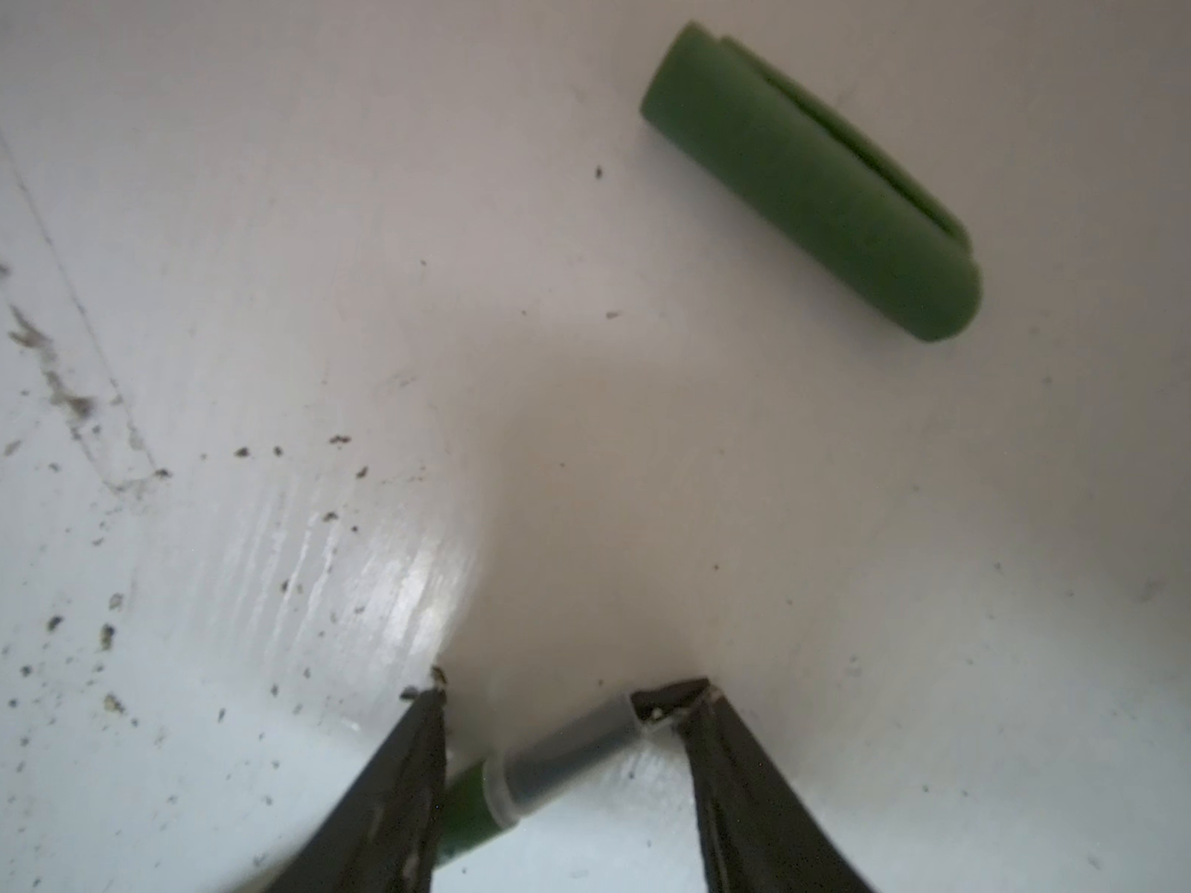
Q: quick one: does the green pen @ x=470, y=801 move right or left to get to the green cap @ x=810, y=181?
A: right
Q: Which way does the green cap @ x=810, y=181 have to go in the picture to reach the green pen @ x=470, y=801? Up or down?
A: down
